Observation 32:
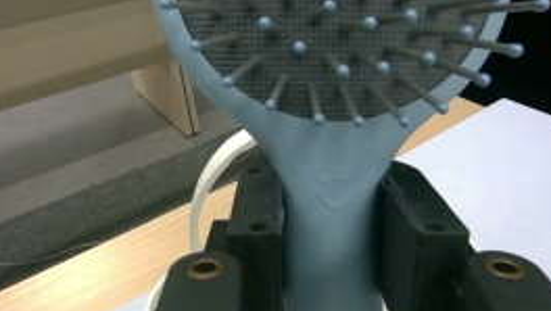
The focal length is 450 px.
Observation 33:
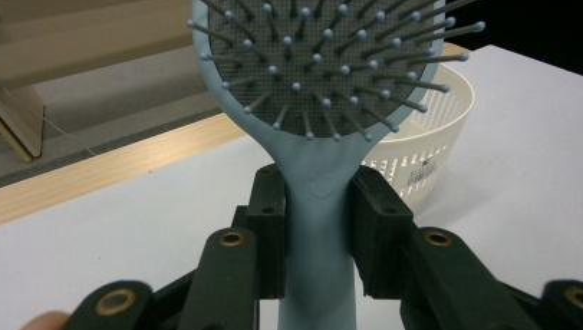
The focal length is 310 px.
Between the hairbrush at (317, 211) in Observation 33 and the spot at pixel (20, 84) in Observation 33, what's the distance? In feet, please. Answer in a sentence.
From the hairbrush at (317, 211) in Observation 33 to the spot at pixel (20, 84) in Observation 33 it is 5.5 ft.
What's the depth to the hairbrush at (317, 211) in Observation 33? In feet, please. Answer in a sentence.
From the lens, the hairbrush at (317, 211) in Observation 33 is about 0.3 ft away.
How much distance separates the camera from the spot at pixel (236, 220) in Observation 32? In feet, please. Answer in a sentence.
Relative to the camera, the spot at pixel (236, 220) in Observation 32 sits at a depth of 0.3 ft.
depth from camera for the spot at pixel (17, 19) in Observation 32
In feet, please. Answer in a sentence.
Looking through the camera, the spot at pixel (17, 19) in Observation 32 is about 4.1 ft away.
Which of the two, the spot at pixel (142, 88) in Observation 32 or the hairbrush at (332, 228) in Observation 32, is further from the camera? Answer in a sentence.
Between the spot at pixel (142, 88) in Observation 32 and the hairbrush at (332, 228) in Observation 32, the object deeper in the scene is the spot at pixel (142, 88) in Observation 32.
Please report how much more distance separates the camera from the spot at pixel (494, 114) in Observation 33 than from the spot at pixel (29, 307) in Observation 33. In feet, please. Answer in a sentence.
The depth of the spot at pixel (494, 114) in Observation 33 exceeds that of the spot at pixel (29, 307) in Observation 33 by 0.5 ft.
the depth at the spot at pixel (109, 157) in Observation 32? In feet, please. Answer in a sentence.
From the look of it, the spot at pixel (109, 157) in Observation 32 is 5.7 ft from the camera.
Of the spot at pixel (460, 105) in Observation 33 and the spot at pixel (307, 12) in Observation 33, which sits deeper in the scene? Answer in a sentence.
Comparing the spot at pixel (307, 12) in Observation 33 and the spot at pixel (460, 105) in Observation 33, the more distant object is the spot at pixel (460, 105) in Observation 33.
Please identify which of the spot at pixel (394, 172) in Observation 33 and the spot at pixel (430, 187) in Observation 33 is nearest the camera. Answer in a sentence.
Of the spot at pixel (394, 172) in Observation 33 and the spot at pixel (430, 187) in Observation 33, the one in front from the camera's view is the spot at pixel (394, 172) in Observation 33.
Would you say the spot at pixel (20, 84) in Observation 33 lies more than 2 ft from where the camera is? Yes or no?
Yes
